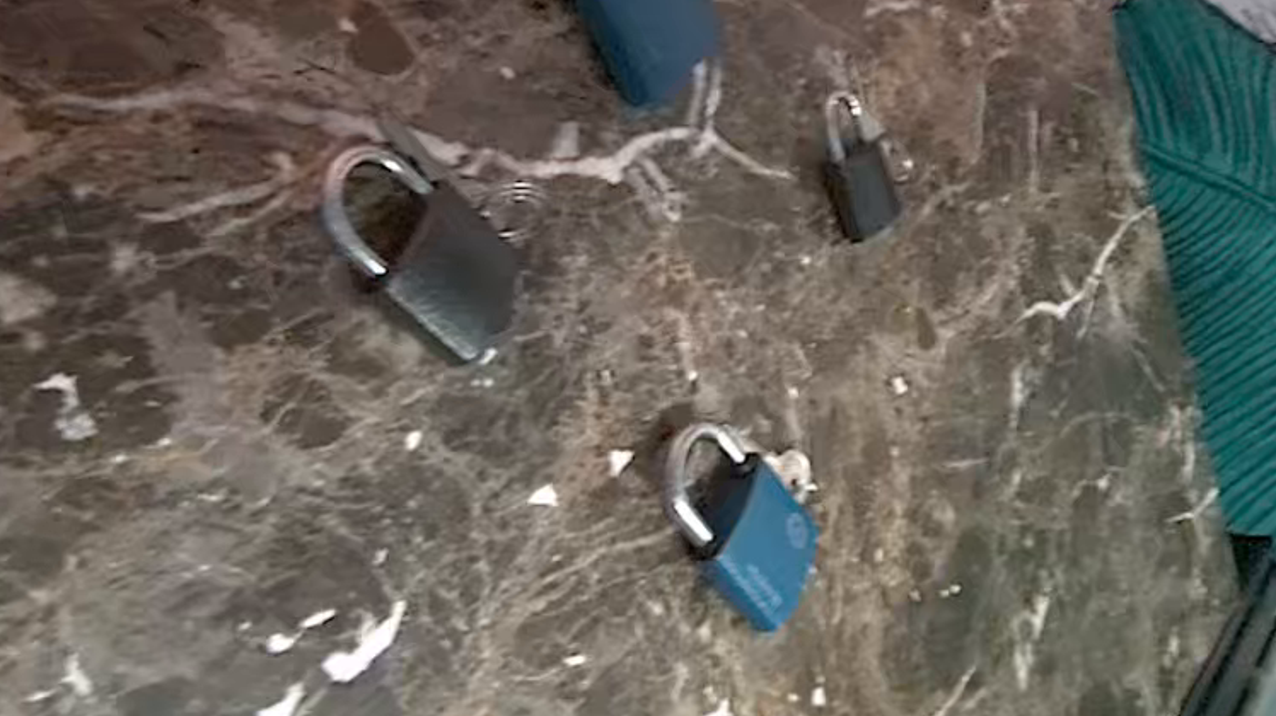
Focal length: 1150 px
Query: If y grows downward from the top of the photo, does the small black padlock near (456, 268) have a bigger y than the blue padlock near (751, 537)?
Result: no
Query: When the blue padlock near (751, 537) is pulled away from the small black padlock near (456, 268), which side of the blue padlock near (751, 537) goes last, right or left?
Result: left
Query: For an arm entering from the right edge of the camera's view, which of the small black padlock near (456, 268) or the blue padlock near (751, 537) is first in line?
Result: the blue padlock
